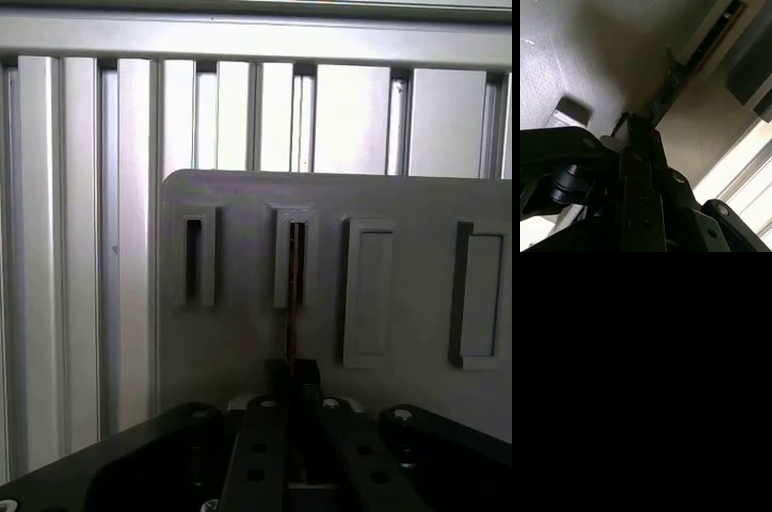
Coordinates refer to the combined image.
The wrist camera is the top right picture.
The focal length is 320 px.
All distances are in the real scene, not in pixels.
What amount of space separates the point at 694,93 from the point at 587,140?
0.219 ft

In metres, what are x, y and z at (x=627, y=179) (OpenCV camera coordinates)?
(-0.006, 0.016, 0.098)

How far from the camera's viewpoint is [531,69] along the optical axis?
0.147m

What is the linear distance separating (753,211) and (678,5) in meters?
0.133

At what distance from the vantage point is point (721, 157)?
0.175 m

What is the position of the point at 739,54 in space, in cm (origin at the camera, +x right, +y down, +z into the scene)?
(4.2, -3.2, 15.1)

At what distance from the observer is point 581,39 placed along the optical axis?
14.3 cm

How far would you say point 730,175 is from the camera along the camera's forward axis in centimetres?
18.9

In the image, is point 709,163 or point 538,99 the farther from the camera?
point 709,163

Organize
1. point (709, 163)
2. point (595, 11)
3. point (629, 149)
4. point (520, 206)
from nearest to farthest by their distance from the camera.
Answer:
point (520, 206), point (629, 149), point (595, 11), point (709, 163)

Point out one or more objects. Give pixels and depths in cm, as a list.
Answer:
- slotted holder (731, 5): 12.8 cm
- fixture plate (569, 29): 14.1 cm

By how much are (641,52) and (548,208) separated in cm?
8.2

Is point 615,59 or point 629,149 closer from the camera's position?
point 629,149

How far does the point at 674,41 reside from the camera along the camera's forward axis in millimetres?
147

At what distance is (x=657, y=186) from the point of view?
0.356 feet

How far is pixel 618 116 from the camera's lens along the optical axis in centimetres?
16.0

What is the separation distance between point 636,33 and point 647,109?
0.036 m

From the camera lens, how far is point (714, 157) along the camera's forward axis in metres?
0.174
